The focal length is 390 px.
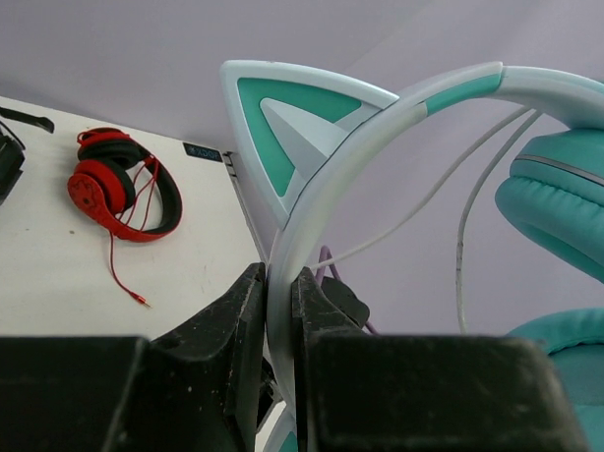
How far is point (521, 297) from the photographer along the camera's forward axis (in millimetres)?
646

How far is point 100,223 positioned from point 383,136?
0.532m

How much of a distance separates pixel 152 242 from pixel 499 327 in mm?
607

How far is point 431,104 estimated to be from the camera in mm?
115

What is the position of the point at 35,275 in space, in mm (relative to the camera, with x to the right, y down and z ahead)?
(-333, 62, 471)

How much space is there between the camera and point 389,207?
0.769m

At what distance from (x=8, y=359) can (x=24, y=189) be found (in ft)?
1.944

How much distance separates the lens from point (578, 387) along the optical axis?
14.7cm

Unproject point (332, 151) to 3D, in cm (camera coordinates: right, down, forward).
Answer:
(0.9, -2.2, 11.7)

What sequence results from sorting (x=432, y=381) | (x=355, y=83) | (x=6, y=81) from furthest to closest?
(x=6, y=81), (x=355, y=83), (x=432, y=381)

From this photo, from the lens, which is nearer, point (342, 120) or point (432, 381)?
point (432, 381)

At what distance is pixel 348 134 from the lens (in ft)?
0.387

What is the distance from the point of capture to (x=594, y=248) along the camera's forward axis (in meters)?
0.122

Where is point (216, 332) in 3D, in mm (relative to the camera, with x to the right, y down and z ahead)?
(-18, 23, 83)

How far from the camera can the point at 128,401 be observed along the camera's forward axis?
0.119ft

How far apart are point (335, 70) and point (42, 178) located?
1.901 ft

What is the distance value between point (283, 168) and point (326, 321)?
0.051 meters

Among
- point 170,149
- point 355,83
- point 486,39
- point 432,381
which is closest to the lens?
point 432,381

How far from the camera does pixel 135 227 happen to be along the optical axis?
0.613 meters

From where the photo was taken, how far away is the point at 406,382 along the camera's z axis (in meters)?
0.032

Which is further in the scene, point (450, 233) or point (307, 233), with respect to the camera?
point (450, 233)

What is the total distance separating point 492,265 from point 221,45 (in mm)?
589

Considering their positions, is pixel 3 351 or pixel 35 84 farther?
pixel 35 84
